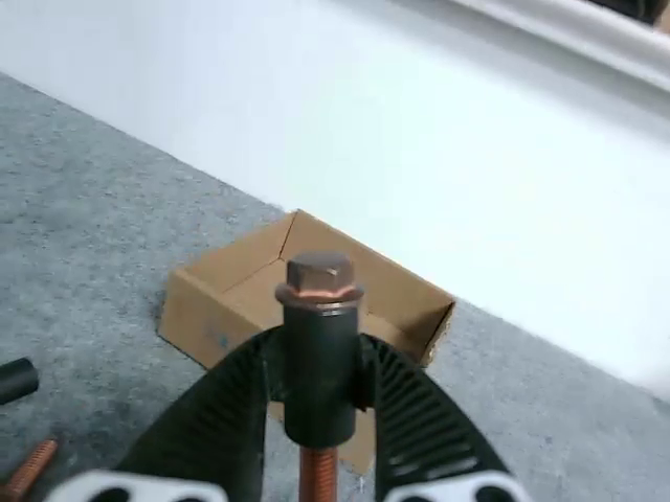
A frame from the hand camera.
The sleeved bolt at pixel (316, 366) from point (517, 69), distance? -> 14.4 in
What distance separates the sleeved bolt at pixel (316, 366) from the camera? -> 4.3 in
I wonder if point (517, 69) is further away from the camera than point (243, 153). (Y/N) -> N
